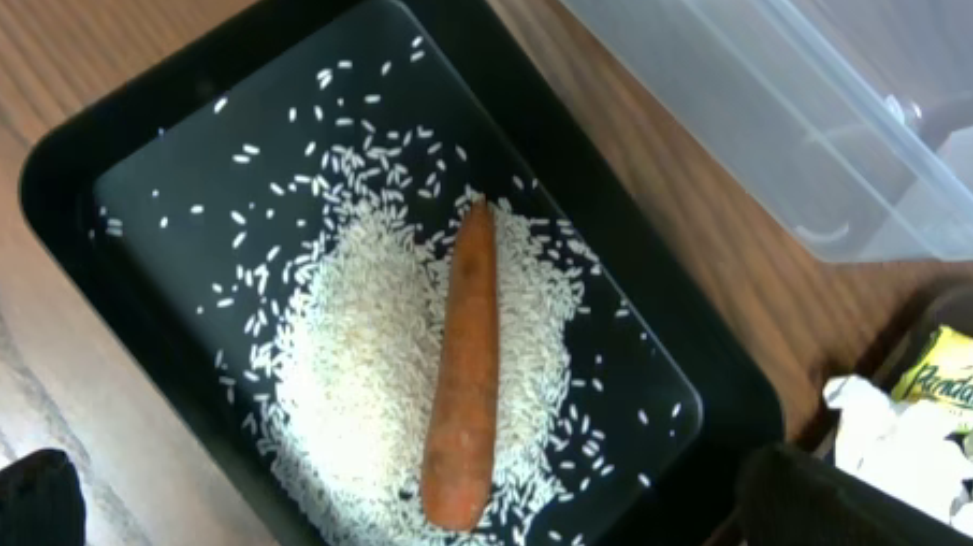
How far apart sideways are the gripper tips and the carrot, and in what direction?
About 0.021 metres to the right.
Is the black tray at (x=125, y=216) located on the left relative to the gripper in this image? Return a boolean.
true
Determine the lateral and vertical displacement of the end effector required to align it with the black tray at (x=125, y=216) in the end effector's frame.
Move 0.110 metres to the left and 0.040 metres down.
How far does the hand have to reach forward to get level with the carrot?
Around 0.152 metres forward.
